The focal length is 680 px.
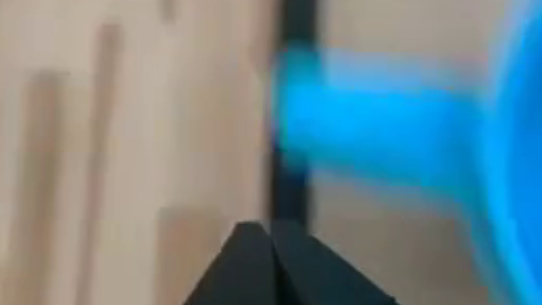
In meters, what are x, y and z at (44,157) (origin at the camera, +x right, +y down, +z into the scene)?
(-0.125, 0.003, 0.361)

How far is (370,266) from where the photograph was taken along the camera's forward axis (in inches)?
12.67

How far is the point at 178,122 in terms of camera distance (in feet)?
1.144

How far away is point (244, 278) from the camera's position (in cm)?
8.4

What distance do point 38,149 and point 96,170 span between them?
3.8 cm

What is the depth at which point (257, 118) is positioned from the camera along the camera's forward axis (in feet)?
1.117

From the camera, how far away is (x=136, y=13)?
0.364 m

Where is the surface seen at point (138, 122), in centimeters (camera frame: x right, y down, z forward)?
(-7.1, -1.6, 35.3)

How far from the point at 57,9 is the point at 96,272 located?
0.150 m

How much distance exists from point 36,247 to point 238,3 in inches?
6.62

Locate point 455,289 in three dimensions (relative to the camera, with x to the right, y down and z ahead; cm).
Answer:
(8.0, 6.0, 31.3)

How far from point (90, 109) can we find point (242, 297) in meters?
0.300

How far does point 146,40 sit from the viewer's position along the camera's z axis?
35.9 centimetres

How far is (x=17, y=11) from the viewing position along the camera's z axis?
14.92 inches

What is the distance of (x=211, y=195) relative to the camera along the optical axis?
0.339 m

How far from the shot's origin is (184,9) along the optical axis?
14.09 inches
